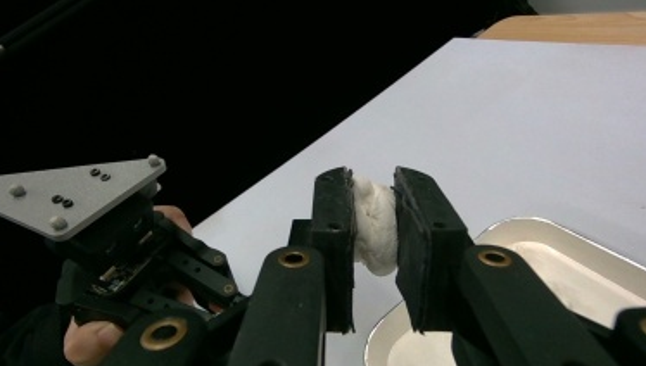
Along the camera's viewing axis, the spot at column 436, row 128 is 41.1 centimeters out.
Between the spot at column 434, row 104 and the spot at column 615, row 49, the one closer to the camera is the spot at column 615, row 49.
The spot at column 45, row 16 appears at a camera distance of 84.0 centimeters.
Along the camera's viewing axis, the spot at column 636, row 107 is 28.5 centimeters out.
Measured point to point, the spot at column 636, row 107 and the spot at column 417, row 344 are 25.3 centimeters apart.
